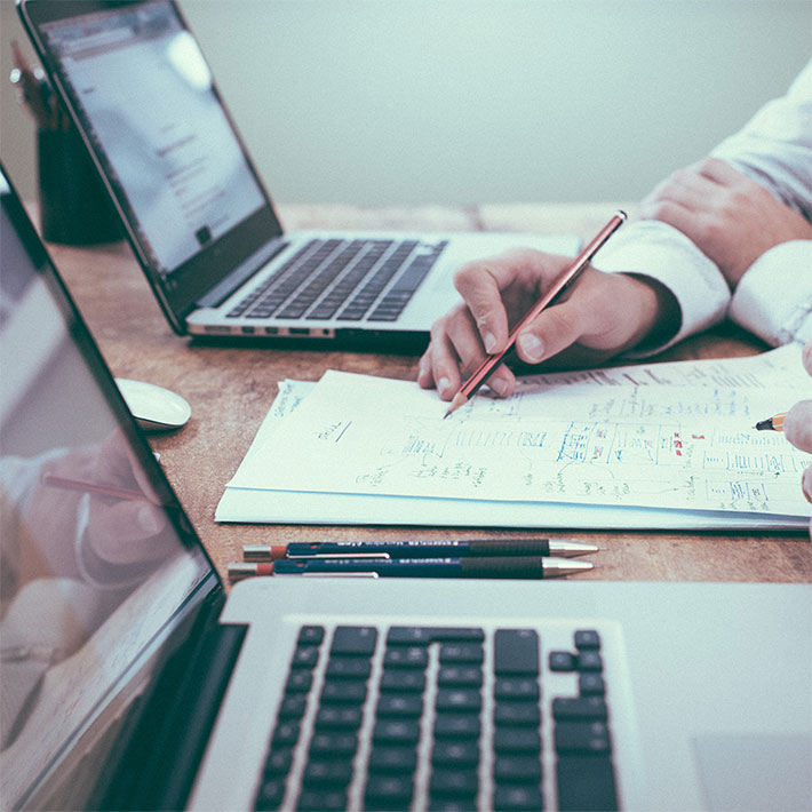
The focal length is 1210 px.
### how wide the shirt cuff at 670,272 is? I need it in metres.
Around 0.075 metres across.

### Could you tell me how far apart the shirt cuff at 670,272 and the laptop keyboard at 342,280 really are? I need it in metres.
About 0.205 metres.

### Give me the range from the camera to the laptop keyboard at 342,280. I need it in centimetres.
I'd estimate 76.7 centimetres.

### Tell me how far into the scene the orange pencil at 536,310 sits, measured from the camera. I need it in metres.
0.630 metres from the camera.

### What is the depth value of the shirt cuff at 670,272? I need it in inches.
Maybe 27.5 inches.

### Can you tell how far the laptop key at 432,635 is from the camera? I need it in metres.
It's roughly 0.447 metres from the lens.

